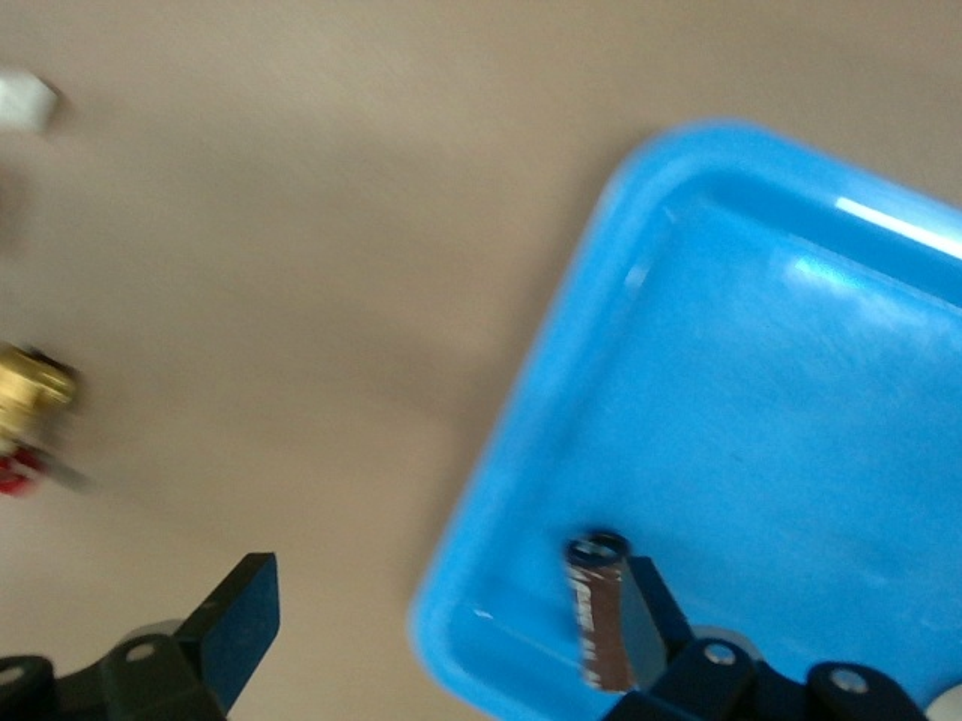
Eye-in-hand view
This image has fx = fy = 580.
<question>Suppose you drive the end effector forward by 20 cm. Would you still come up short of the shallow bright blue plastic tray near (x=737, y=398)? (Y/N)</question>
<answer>N</answer>
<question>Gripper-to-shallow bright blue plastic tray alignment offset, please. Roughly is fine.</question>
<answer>11 cm right and 4 cm up should do it.</answer>
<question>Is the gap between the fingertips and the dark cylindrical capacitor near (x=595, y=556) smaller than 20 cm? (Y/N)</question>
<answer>Y</answer>
